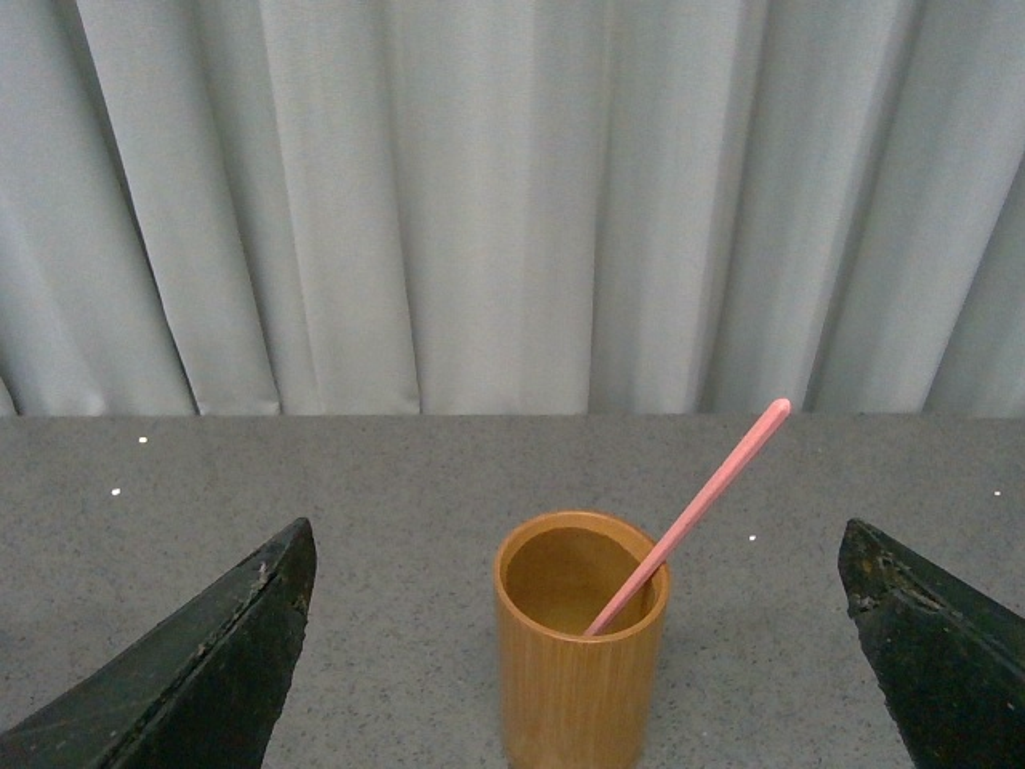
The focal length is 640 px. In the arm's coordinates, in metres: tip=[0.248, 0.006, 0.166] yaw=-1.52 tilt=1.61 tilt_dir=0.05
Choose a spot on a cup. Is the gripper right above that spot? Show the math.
Cup: at (574, 689)
Where the gripper would land: below the picture
Gap right in the picture ≈ 0.014 m
Gap up in the picture ≈ 0.111 m
Picture right, in the arm's axes = (cos(yaw), sin(yaw)) = (cos(-1.52), sin(-1.52)) = (0.051, -0.999)
Picture up, in the arm's axes = (-sin(yaw), cos(yaw)) = (0.999, 0.051)
Move = gap right × picture right + gap up × picture up = 0.014 × (0.051, -0.999) + 0.111 × (0.999, 0.051) = (0.112, -0.008) m
New position = tip + move = (0.248, 0.006) + (0.112, -0.008) = (0.360, -0.002) m
Length of the move = √(0.112² + (-0.008)²) = 0.112 m
Lined up (within 0.02 m)? 0.112 ≥ 0.02, so no
